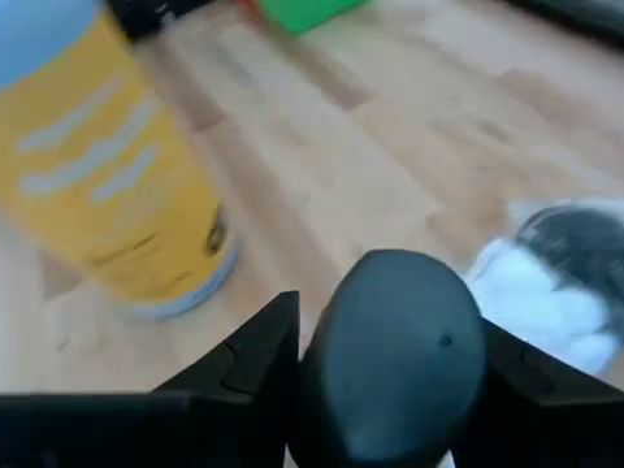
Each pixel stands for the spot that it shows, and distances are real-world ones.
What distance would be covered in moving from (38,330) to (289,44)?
39.9 centimetres

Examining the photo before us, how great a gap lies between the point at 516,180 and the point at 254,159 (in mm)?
227

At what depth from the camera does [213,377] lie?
0.063 metres

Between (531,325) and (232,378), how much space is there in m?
0.206

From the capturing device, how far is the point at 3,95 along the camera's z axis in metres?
0.172

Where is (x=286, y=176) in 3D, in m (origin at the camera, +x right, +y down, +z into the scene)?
(-0.022, -0.051, 0.374)

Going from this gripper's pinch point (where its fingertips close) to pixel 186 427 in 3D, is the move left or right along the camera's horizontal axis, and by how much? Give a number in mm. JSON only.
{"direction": "left", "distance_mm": 24}

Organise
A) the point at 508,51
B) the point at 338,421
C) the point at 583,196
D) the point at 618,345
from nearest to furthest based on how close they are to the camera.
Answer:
the point at 338,421 → the point at 618,345 → the point at 583,196 → the point at 508,51

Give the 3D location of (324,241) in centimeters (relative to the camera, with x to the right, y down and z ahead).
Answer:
(1.0, 0.5, 32.1)

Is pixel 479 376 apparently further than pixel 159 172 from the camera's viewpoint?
No

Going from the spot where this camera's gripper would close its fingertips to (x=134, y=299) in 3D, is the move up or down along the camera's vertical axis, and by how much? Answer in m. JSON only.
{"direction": "down", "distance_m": 0.026}

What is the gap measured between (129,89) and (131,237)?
82 mm

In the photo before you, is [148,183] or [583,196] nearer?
[148,183]

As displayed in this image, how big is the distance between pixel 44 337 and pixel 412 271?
0.347m

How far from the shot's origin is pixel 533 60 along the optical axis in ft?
1.283

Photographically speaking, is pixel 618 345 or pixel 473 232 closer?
pixel 618 345

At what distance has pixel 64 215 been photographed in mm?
220

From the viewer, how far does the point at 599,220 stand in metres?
0.268

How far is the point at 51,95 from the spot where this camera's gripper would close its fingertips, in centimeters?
16.3

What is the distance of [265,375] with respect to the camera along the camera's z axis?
0.065 metres

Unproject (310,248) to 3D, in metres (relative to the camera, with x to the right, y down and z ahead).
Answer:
(-0.001, 0.011, 0.320)

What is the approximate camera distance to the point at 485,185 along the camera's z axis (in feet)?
1.042

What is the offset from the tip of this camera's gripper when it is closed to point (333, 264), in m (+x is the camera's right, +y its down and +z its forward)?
(0.003, 0.003, 0.198)

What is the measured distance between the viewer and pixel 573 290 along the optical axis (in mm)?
224

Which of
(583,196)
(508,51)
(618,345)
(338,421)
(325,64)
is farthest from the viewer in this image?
(325,64)

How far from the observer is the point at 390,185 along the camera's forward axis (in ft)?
1.115

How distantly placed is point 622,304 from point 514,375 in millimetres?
212
